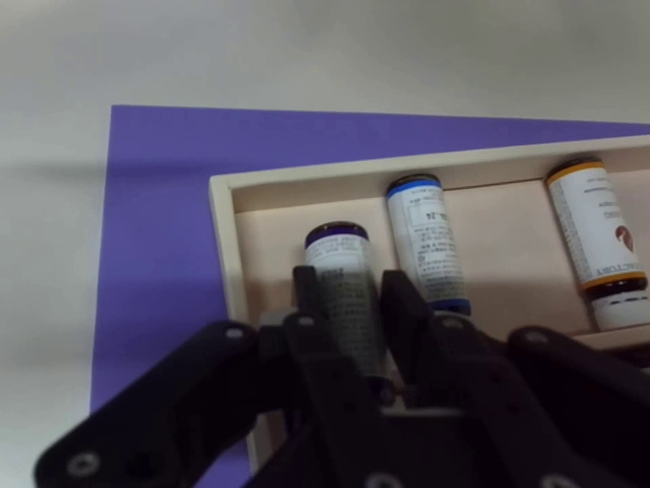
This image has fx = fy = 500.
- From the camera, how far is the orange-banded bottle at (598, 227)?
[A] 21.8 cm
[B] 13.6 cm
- A
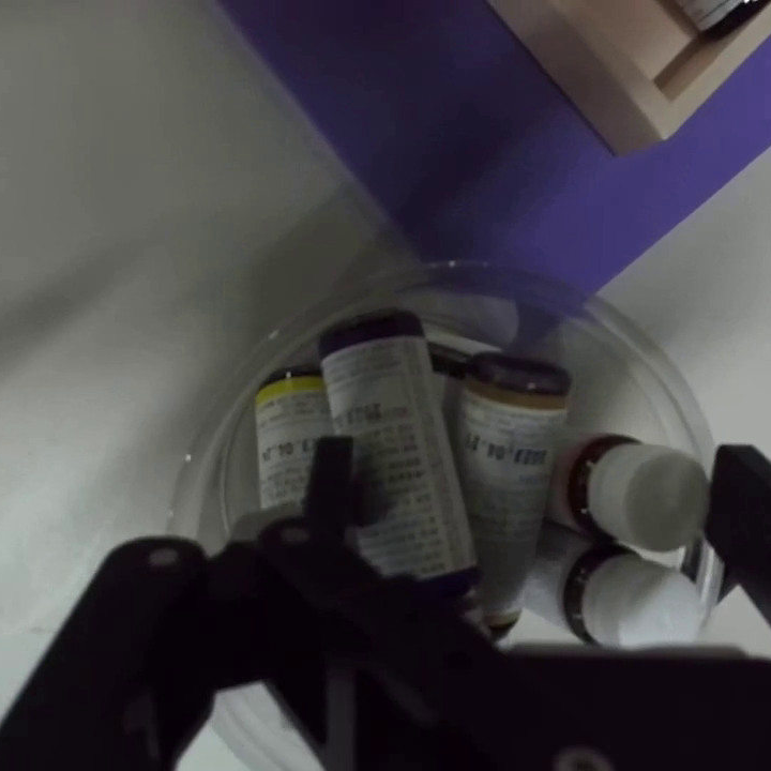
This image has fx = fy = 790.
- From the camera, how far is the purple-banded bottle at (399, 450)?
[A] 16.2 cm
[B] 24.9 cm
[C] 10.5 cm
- A
